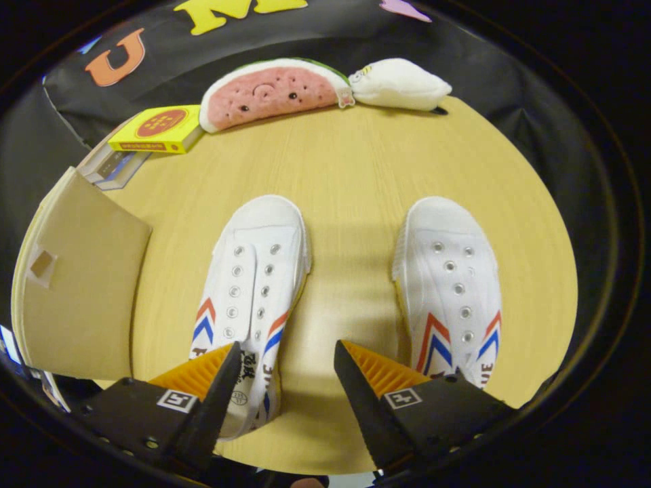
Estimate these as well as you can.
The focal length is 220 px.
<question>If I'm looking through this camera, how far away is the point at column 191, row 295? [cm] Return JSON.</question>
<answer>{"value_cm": 19.7}</answer>
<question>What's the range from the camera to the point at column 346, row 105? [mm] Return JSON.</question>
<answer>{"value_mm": 359}</answer>
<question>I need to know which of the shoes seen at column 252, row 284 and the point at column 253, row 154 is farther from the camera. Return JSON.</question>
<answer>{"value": "point at column 253, row 154"}</answer>
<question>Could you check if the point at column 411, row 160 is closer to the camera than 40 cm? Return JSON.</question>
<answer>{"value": true}</answer>
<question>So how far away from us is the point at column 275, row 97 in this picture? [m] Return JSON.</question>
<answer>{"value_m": 0.297}</answer>
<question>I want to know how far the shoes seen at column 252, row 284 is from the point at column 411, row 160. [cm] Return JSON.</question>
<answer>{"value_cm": 26.2}</answer>
